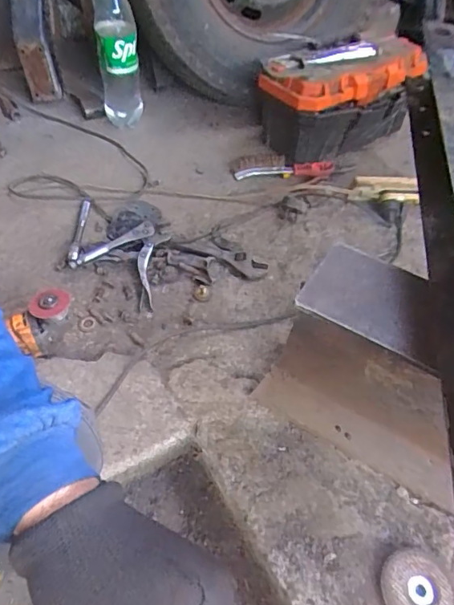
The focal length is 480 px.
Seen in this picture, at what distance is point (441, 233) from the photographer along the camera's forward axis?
0.597 meters

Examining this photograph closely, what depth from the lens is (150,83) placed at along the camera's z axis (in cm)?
125.3

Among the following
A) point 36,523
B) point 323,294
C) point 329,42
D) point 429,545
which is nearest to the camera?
point 36,523

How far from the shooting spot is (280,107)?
109.7 cm

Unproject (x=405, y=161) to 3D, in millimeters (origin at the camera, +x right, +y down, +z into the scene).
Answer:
(448, -353, 1209)

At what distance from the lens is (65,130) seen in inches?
46.90

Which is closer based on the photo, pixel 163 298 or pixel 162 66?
pixel 163 298

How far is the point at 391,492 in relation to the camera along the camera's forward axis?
0.658 m

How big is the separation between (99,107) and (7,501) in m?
1.124

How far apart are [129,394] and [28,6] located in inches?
38.59

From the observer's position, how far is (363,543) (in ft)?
2.002

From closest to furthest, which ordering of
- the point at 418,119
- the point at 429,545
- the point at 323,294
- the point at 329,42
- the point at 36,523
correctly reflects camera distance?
the point at 36,523 < the point at 323,294 < the point at 429,545 < the point at 418,119 < the point at 329,42

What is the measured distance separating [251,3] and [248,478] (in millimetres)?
1040

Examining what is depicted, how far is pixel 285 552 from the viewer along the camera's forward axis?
60.3 centimetres

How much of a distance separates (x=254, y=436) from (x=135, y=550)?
47.7 cm

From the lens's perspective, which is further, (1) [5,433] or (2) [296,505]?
(2) [296,505]

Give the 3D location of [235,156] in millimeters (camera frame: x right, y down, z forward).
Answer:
(21, -365, 1201)

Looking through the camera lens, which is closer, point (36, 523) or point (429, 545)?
point (36, 523)

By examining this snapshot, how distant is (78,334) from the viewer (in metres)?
0.817

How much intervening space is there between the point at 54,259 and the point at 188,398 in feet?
1.332

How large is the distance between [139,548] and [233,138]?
1.132m

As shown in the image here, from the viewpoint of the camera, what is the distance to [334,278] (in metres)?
0.564

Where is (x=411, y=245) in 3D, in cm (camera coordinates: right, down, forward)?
(39.9, -12.2, 104.2)
